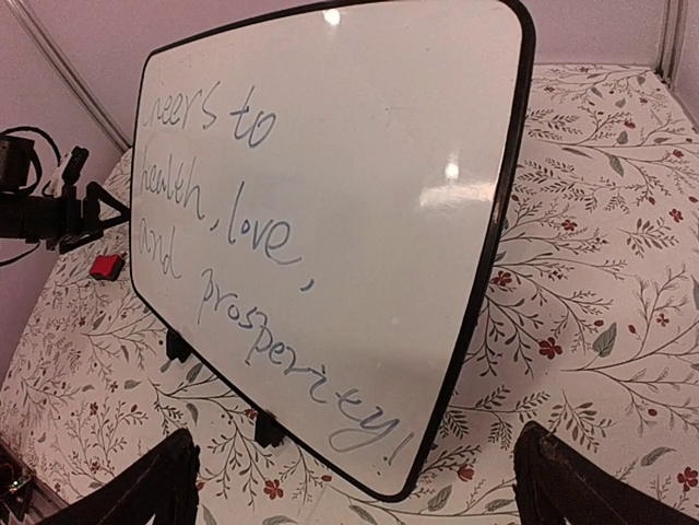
Input: Someone facing the camera is told to glance toward the floral cloth at 585,341. With 12 o'clock straight ahead, should they glance nearer 9 o'clock or 3 o'clock?
Output: 9 o'clock.
Input: Is the pixel column number of the floral cloth at 585,341 lower than that of the image's centre column?
Output: No.
